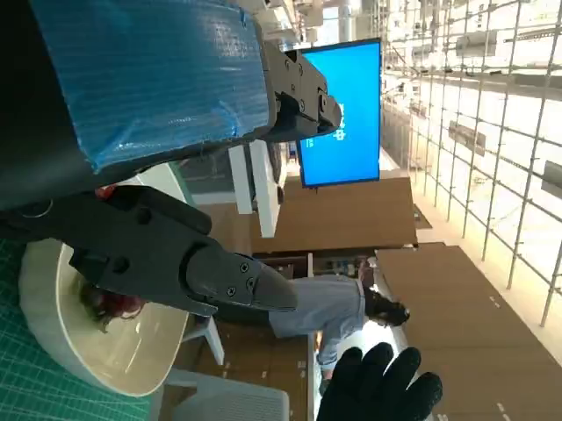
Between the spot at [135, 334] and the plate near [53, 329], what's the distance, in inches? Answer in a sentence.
Taking depth into account, the spot at [135, 334] and the plate near [53, 329] are 6.3 inches apart.

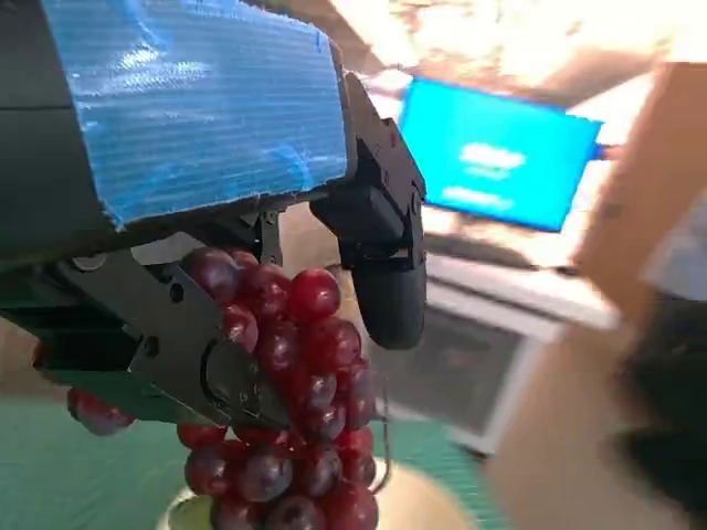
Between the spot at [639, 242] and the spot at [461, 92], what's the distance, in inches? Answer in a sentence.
Taking depth into account, the spot at [639, 242] and the spot at [461, 92] are 110.9 inches apart.

